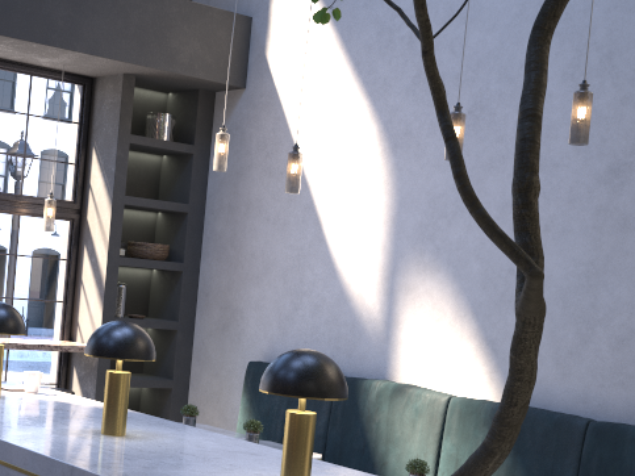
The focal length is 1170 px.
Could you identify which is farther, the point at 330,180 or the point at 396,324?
the point at 330,180

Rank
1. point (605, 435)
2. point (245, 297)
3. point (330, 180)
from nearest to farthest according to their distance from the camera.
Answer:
point (605, 435) < point (330, 180) < point (245, 297)

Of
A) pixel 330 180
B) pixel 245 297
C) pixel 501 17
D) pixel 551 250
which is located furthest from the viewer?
pixel 245 297

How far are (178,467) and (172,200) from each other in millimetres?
5088

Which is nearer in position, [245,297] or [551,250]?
[551,250]

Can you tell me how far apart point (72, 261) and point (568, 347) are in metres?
3.69

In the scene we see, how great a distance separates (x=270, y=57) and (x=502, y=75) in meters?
2.05

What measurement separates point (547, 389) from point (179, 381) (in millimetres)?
3124

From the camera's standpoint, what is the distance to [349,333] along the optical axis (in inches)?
286

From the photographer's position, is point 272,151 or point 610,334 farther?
point 272,151

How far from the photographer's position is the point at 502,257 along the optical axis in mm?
6458

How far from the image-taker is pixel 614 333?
5908 millimetres

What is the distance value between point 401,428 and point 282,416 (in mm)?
1023

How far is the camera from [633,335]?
19.1ft

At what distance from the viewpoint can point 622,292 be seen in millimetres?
5900

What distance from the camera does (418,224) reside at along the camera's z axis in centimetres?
694

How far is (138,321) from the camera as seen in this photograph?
8.12 metres

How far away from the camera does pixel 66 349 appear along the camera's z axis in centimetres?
773

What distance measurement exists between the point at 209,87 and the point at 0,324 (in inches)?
151

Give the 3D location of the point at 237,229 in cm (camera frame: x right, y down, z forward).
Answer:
(-56, -6, 819)

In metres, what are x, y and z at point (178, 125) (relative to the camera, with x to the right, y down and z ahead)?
(-1.03, -0.83, 8.59)

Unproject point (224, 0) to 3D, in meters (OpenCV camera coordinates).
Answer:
(-0.68, -1.72, 8.55)

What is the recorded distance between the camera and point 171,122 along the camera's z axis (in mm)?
8410
